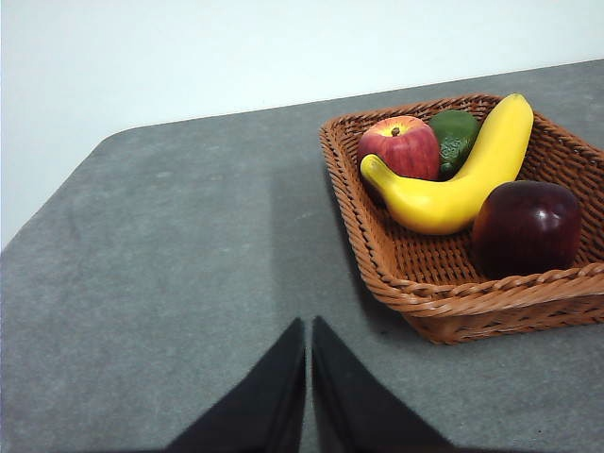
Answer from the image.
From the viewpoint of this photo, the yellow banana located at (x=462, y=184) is 31.7 cm away.
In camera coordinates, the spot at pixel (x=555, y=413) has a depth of 21.7 cm.
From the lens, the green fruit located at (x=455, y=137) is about 37.9 cm away.
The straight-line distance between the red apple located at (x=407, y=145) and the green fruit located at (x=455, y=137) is 6.7 cm.
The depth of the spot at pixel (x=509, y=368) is 24.1 cm.
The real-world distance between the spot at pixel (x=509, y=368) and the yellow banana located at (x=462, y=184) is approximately 13.4 cm.
